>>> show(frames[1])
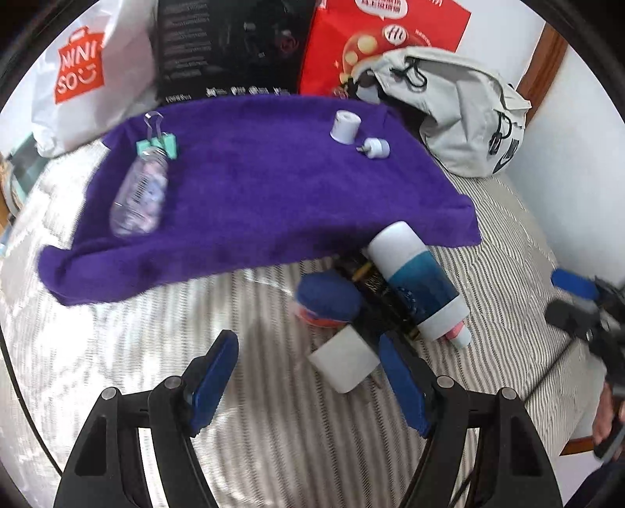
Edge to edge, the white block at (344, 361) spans 1.2 inches.
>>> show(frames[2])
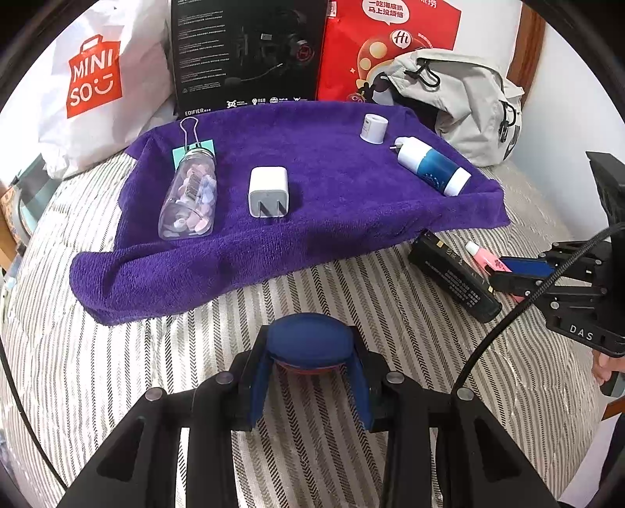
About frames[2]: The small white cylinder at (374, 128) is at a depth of 9.4 inches.
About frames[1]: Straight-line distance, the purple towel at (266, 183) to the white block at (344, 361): 6.1 inches.
